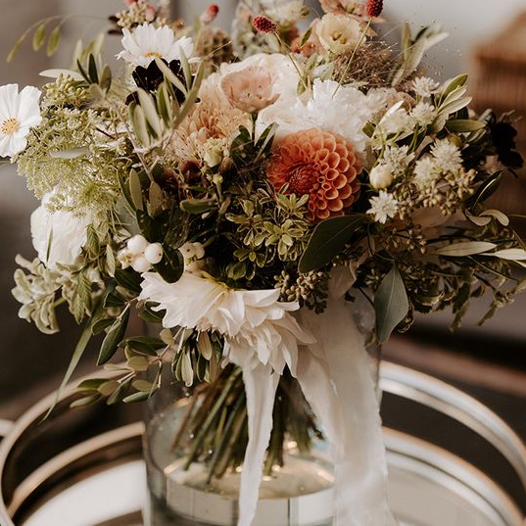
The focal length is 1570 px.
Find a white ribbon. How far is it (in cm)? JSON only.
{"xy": [335, 411], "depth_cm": 108.1}
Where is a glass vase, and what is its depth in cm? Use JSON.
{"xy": [220, 443], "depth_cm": 115.0}
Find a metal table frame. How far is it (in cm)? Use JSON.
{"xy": [395, 444], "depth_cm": 136.5}
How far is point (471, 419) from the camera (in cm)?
134.3
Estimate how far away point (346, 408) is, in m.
1.089
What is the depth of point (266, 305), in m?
1.006
